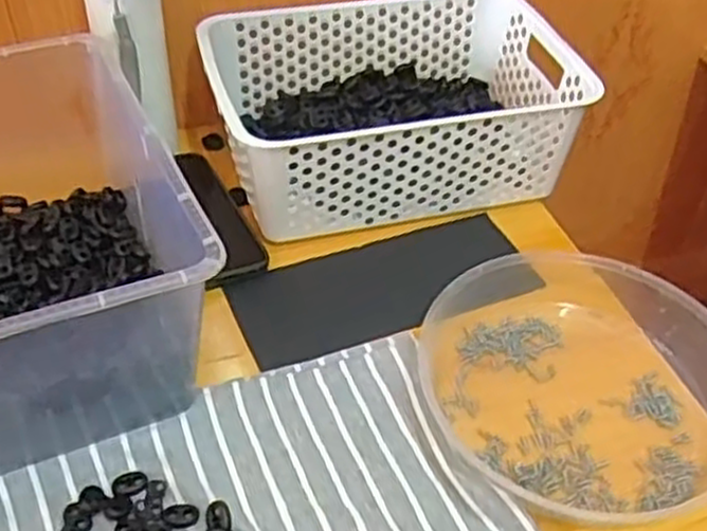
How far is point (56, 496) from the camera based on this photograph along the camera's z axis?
1.678 ft

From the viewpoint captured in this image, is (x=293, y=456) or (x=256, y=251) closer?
(x=293, y=456)

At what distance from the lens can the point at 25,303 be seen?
23.30 inches

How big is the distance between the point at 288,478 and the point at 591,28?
2.076 ft

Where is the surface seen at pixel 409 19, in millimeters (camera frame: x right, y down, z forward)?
(54, -238, 806)

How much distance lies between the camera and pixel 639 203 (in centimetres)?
115.5

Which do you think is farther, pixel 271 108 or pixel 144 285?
pixel 271 108

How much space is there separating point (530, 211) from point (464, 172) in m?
0.084

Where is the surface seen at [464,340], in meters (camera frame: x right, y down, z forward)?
(0.084, 0.057, 0.621)

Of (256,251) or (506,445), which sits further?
(256,251)

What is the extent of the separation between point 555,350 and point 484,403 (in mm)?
78

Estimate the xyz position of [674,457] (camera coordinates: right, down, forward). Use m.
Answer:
(0.217, 0.130, 0.548)

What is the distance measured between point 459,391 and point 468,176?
20.3 cm

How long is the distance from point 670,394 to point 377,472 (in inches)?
8.90

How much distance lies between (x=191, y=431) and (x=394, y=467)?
138 mm

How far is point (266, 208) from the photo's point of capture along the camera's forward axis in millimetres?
663

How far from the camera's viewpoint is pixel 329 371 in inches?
23.36

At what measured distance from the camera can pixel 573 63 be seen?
2.338ft

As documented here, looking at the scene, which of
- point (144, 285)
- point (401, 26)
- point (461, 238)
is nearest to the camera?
point (144, 285)

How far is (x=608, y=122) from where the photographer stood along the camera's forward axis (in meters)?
1.022

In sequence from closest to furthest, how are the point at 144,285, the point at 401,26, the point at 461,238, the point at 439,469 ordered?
the point at 144,285 < the point at 439,469 < the point at 461,238 < the point at 401,26

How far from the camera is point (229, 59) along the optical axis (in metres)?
0.771

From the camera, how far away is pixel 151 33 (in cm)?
69.1
